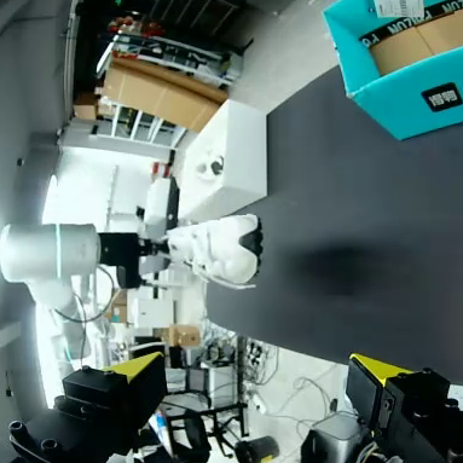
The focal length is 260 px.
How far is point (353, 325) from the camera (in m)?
0.45
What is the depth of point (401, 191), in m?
0.38
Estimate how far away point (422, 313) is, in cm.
33.8
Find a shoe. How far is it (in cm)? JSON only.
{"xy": [223, 248], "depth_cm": 34.8}
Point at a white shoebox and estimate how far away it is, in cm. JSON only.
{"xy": [225, 161], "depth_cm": 62.8}
